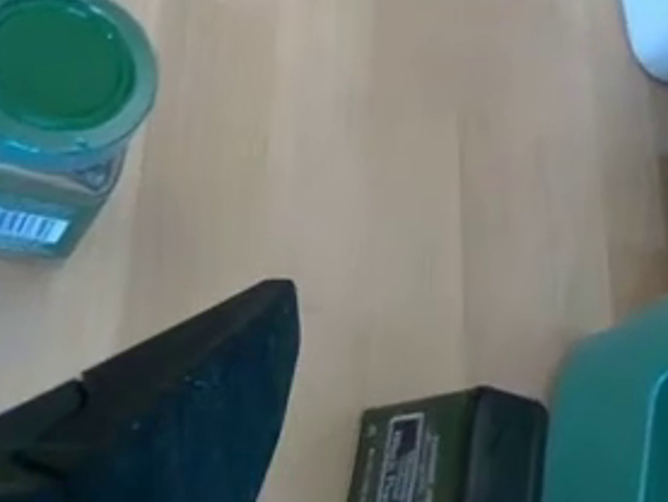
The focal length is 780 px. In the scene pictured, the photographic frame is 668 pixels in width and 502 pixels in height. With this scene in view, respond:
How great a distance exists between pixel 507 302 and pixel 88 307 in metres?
0.178

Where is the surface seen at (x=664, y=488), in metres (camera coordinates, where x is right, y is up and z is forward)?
(0.114, -0.083, 0.262)

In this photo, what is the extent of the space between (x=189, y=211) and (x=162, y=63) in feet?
0.198

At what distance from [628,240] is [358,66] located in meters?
0.174

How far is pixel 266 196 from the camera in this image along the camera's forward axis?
324 mm

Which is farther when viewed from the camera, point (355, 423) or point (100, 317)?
point (355, 423)

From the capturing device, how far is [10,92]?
0.186m

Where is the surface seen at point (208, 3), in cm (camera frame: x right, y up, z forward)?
(-5.1, 10.3, 33.4)

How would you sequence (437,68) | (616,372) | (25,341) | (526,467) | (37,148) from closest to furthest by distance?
(37,148)
(526,467)
(25,341)
(616,372)
(437,68)

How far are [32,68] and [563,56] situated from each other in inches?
12.16

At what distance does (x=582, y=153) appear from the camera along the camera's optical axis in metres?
0.406

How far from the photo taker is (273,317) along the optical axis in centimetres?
10.1

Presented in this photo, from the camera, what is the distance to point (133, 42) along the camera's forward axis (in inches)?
7.88

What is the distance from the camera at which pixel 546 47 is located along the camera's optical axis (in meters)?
0.416

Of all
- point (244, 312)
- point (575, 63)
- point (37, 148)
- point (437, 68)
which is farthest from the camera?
point (575, 63)

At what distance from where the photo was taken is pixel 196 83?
32.4 centimetres

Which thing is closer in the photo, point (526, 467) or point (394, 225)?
point (526, 467)

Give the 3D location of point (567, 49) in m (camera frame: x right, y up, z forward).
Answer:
(0.132, 0.114, 0.422)

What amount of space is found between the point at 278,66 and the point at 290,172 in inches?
1.89

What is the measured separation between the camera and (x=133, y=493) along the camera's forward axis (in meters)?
0.073

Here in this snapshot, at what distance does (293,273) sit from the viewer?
1.053 ft

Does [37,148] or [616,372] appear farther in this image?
[616,372]

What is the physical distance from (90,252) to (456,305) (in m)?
0.150
